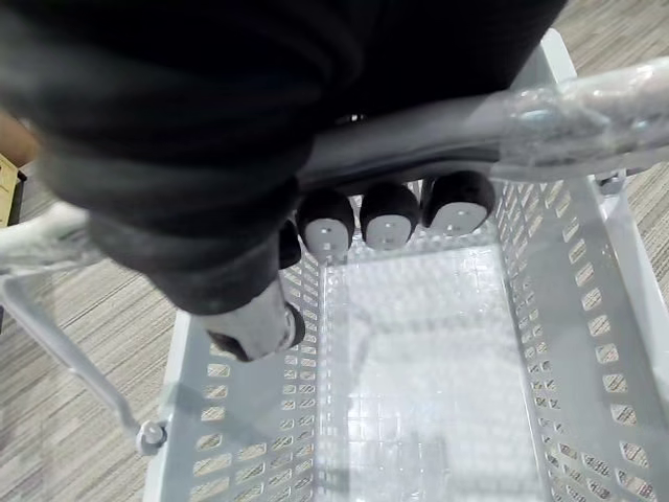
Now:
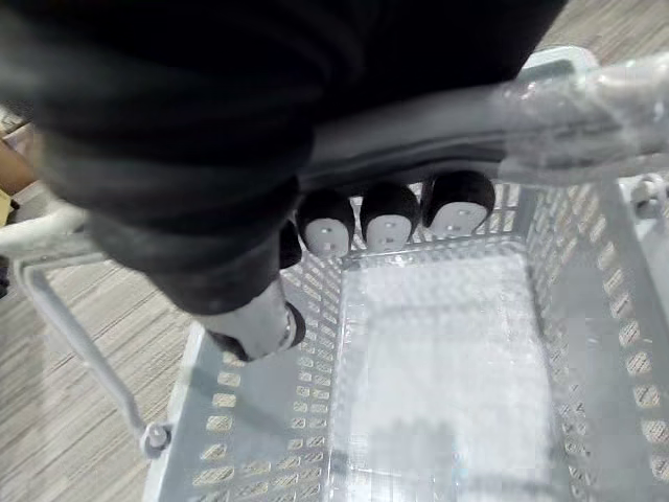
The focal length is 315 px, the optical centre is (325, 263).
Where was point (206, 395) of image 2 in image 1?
hidden
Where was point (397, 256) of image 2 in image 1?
hidden
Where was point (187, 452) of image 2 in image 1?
hidden
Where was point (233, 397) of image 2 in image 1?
hidden
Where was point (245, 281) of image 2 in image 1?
on the gripper
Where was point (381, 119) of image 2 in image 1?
moved
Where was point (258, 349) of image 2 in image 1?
on the gripper
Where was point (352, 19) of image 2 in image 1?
on the gripper
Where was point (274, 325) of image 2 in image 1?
on the gripper
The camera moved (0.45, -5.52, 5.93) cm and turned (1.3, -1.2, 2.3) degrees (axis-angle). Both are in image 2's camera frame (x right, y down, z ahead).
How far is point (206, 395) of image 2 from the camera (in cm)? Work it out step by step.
In image 1: hidden, so can't triangulate
Depth ≈ 20.8 cm
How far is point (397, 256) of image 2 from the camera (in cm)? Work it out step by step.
In image 1: hidden, so can't triangulate
Depth ≈ 42.6 cm
